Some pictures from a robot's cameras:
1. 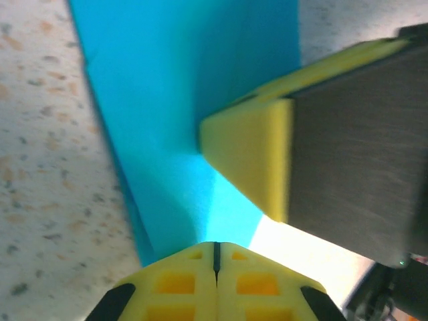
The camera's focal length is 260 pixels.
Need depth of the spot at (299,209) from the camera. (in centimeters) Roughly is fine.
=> 7 centimetres
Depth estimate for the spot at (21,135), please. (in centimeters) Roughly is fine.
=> 6 centimetres
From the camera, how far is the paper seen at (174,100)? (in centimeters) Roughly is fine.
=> 9 centimetres
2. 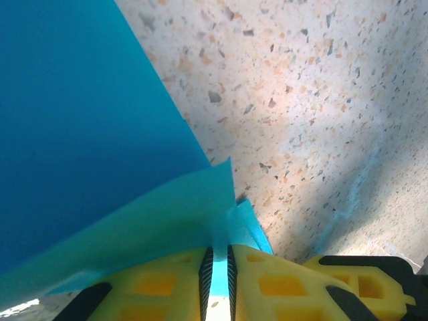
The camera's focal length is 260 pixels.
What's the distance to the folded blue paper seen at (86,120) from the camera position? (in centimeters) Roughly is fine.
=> 5 centimetres
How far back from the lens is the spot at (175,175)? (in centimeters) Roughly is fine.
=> 7 centimetres
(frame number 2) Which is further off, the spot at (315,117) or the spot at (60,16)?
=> the spot at (315,117)
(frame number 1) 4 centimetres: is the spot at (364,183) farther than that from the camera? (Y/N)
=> Y
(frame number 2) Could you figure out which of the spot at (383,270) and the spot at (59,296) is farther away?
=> the spot at (383,270)
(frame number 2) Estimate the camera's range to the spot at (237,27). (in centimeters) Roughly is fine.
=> 6 centimetres
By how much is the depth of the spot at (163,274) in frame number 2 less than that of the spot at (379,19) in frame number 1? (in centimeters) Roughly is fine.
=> 10 centimetres
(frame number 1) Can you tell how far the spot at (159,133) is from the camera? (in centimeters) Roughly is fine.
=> 8 centimetres
